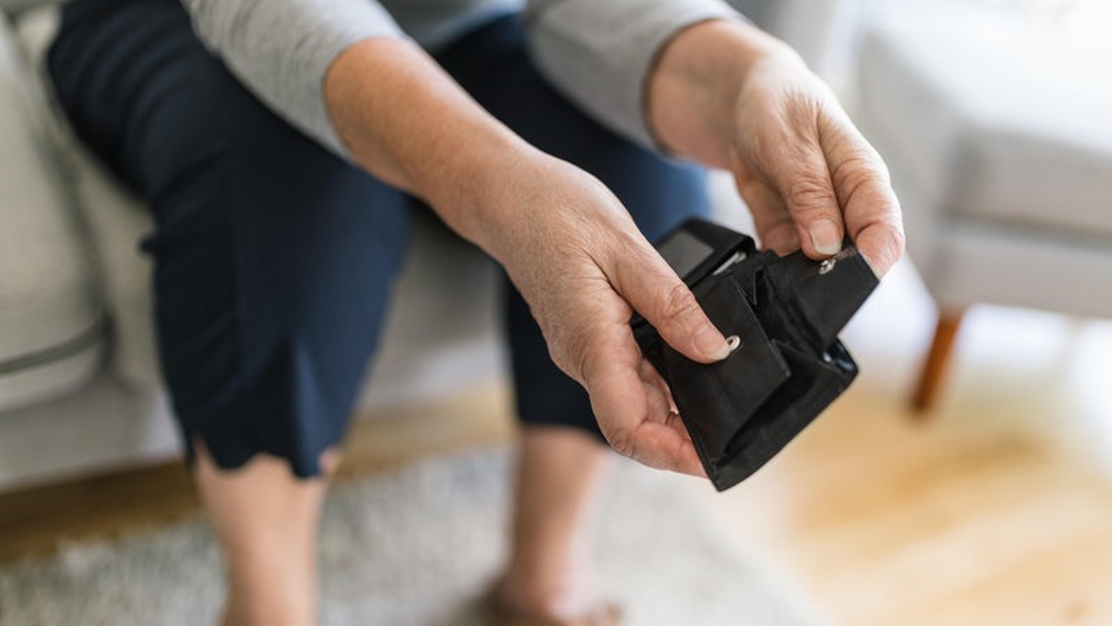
Of point (355, 4) and the open wallet at (759, 342), the one nearer the lens is the open wallet at (759, 342).
Point (665, 198) appears at a camera distance of 35.1 inches.
The camera is separated from point (181, 170) by 33.2 inches.
